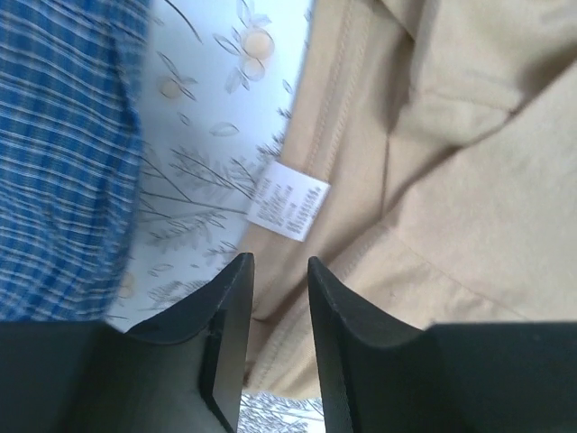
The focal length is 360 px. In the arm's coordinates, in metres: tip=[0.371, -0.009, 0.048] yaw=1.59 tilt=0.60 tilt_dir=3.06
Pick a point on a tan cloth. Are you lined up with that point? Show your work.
Tan cloth: pixel (435, 115)
Going straight down, the gripper lands at: (275, 242)
Error right in the picture: about 0.065 m
Error up in the picture: about 0.061 m
Picture right, in the arm's axes = (cos(yaw), sin(yaw)) = (cos(1.59), sin(1.59)) = (-0.019, 1.000)
Picture up, in the arm's axes = (-sin(yaw), cos(yaw)) = (-1.000, -0.019)
Move = error right * picture right + error up * picture up = 0.065 * (-0.019, 1.000) + 0.061 * (-1.000, -0.019) = (-0.062, 0.064) m
New position = tip + move = (0.371, -0.009) + (-0.062, 0.064) = (0.309, 0.055) m
Length of the move = sqrt((-0.062)^2 + 0.064^2) = 0.089 m
Lined up (within 0.02 m)? 0.089 >= 0.02, so no
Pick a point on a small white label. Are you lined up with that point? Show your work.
Small white label: pixel (289, 198)
Going straight down, the gripper lands at: (275, 242)
Error right in the picture: about 0.006 m
Error up in the picture: about 0.023 m
Picture right, in the arm's axes = (cos(yaw), sin(yaw)) = (cos(1.59), sin(1.59)) = (-0.019, 1.000)
Picture up, in the arm's axes = (-sin(yaw), cos(yaw)) = (-1.000, -0.019)
Move = error right * picture right + error up * picture up = 0.006 * (-0.019, 1.000) + 0.023 * (-1.000, -0.019) = (-0.023, 0.006) m
New position = tip + move = (0.371, -0.009) + (-0.023, 0.006) = (0.348, -0.003) m
Length of the move = sqrt((-0.023)^2 + 0.006^2) = 0.024 m
Lined up (within 0.02 m)? 0.024 >= 0.02, so no
